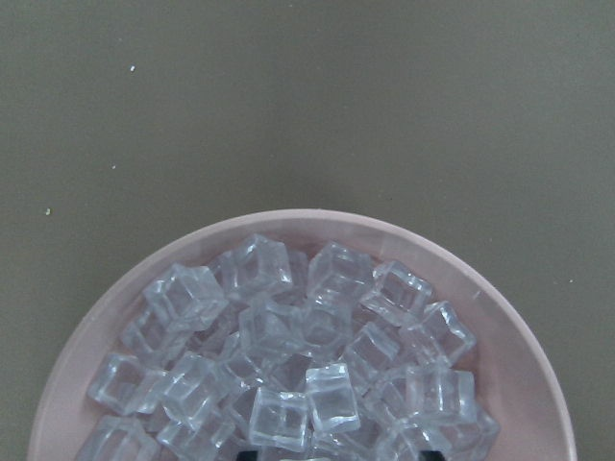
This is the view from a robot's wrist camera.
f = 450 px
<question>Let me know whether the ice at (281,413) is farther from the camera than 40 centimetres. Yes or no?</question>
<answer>no</answer>
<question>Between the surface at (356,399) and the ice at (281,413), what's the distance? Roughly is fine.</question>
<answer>About 4 centimetres.</answer>
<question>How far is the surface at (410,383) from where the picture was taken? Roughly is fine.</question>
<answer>The surface at (410,383) sits about 21 centimetres away.</answer>
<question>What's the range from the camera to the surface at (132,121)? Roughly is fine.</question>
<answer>I'd say 27 centimetres.</answer>
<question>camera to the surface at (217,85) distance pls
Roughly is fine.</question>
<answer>27 centimetres, roughly.</answer>
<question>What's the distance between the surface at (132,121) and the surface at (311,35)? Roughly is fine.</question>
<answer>Somewhere around 12 centimetres.</answer>
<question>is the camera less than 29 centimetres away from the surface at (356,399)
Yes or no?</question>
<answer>yes</answer>
